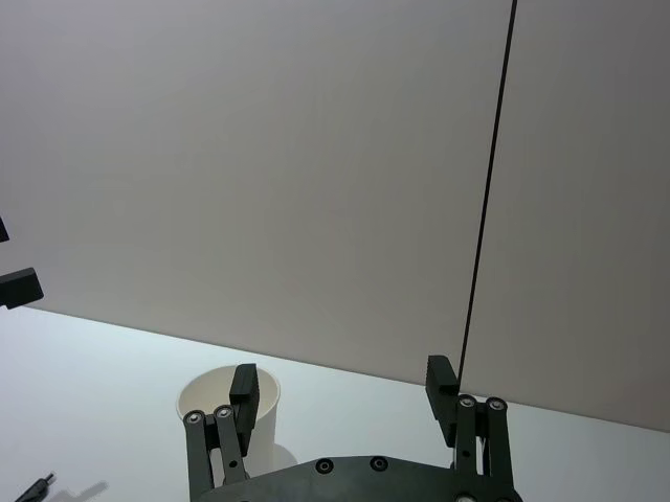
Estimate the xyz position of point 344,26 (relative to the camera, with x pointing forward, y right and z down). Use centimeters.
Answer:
(49.8, 1.0, -27.4)

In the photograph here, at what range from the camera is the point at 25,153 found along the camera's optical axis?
25.89 inches

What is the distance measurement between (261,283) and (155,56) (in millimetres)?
348

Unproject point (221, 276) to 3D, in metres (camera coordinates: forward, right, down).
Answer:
(0.651, -0.183, 0.040)

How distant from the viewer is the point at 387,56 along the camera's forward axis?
49.7 centimetres

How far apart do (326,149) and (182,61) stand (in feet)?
0.76

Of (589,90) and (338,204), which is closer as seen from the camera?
(589,90)

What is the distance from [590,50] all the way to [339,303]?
17.29 inches

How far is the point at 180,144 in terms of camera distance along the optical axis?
1.967ft

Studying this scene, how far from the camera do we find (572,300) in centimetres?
52.8

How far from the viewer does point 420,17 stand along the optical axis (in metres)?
0.47

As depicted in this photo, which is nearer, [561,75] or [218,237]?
[561,75]

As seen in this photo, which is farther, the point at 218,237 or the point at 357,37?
the point at 218,237

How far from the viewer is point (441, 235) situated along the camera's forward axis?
21.58 inches

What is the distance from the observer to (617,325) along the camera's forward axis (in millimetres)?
522

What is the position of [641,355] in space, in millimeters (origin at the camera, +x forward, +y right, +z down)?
(524, 392, 134)

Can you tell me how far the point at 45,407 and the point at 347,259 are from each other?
0.44m

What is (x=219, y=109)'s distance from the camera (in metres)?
0.57

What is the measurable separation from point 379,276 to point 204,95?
35.2cm

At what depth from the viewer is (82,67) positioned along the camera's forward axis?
0.57m

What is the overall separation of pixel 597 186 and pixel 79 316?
2.753 ft
